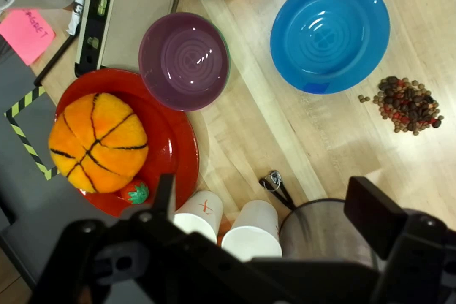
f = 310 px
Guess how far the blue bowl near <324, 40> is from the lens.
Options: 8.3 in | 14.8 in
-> 14.8 in
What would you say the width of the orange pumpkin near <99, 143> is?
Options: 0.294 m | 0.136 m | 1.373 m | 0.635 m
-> 0.136 m
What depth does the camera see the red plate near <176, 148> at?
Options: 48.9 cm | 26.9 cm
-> 48.9 cm
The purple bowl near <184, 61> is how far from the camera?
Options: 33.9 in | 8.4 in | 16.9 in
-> 16.9 in
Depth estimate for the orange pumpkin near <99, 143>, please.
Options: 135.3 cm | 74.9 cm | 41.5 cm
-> 41.5 cm
